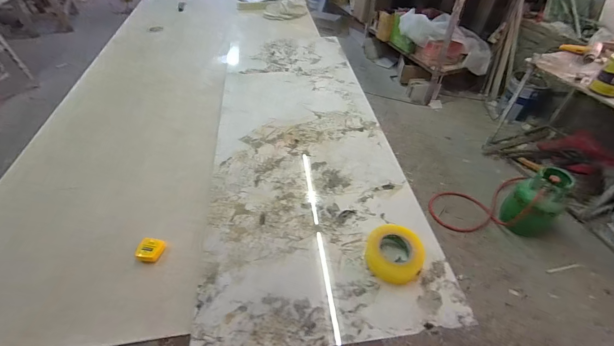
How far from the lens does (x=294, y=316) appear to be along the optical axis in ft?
2.076

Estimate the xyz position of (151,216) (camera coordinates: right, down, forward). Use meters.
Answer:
(-0.447, 0.126, 0.839)

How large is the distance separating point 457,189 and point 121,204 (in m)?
2.478

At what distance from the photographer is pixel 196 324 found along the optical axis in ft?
2.040

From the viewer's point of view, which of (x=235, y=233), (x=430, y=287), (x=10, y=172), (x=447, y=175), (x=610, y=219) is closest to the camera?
(x=430, y=287)

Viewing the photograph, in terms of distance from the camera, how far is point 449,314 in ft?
2.096

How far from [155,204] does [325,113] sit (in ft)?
2.261

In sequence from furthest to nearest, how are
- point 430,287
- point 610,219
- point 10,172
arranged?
point 610,219, point 10,172, point 430,287

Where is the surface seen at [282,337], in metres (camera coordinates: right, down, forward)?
(-0.050, 0.340, 0.604)

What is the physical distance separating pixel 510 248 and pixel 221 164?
179.3 centimetres

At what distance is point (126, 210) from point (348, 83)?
39.09 inches

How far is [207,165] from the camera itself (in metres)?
0.988

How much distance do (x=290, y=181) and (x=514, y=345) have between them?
147.0 centimetres

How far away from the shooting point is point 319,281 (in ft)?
2.240

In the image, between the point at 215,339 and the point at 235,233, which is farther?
the point at 235,233

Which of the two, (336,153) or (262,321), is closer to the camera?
(262,321)

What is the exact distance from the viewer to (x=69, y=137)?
105.0 cm

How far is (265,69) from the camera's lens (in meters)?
1.411

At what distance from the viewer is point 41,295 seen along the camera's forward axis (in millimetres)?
699

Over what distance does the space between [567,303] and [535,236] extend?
0.397 m

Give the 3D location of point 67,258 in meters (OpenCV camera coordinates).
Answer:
(-0.614, 0.219, 0.748)

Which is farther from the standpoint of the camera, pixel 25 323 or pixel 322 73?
pixel 322 73

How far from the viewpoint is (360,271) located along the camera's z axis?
701 millimetres
